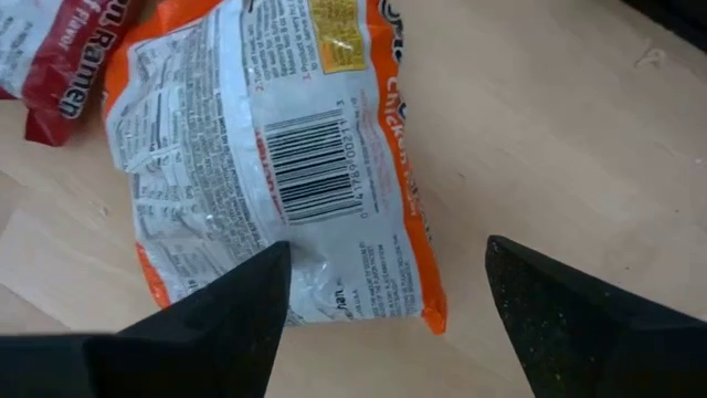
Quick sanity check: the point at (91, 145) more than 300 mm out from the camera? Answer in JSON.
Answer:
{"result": false}
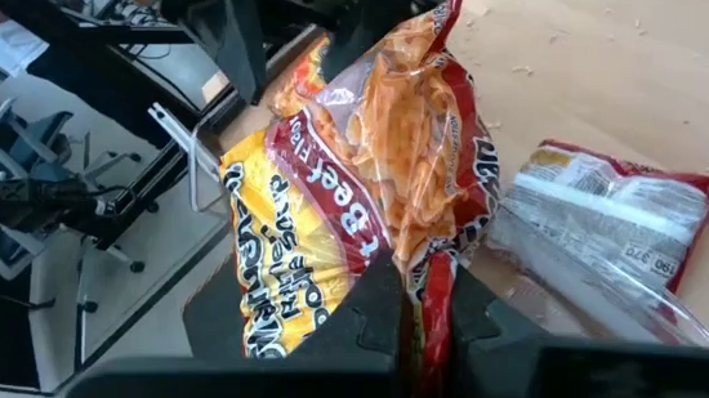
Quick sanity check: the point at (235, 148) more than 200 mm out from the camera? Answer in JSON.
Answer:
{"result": false}
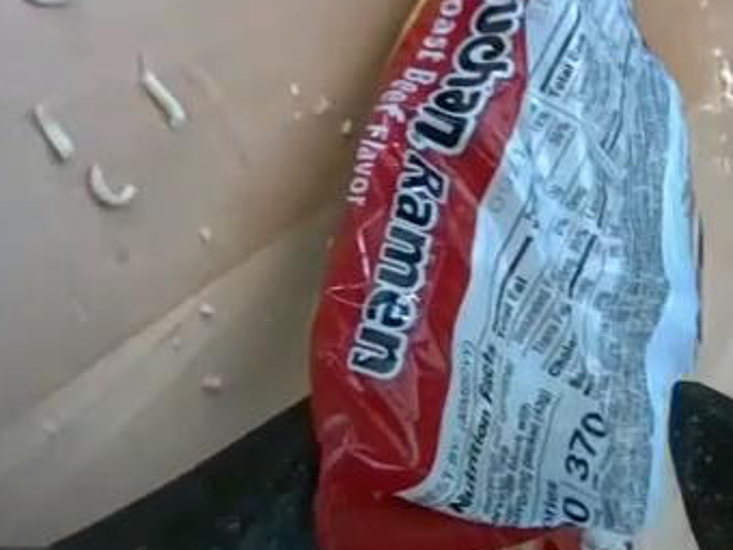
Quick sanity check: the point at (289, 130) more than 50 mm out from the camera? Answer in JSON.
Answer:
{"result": true}
